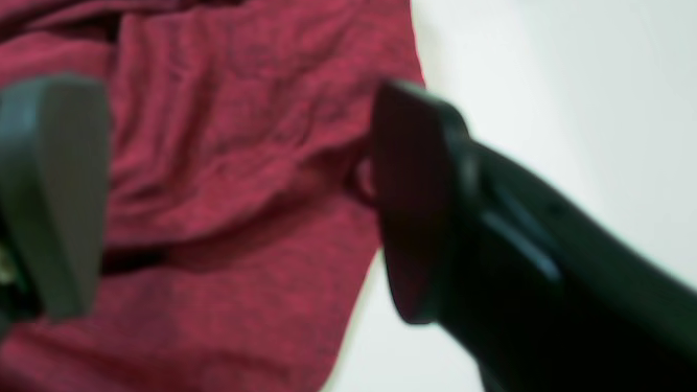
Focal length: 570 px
In this image, the depth of pixel x=171, y=206 is roughly 7.6 inches.
Of pixel x=672, y=158 and pixel x=129, y=177, the lower depth value goes to pixel x=129, y=177.
Between pixel x=502, y=352 and pixel x=98, y=351, the one lying at greater depth is pixel x=98, y=351.
When pixel x=300, y=150 and pixel x=435, y=35 are compared by distance to the camera, the closer is pixel x=300, y=150.
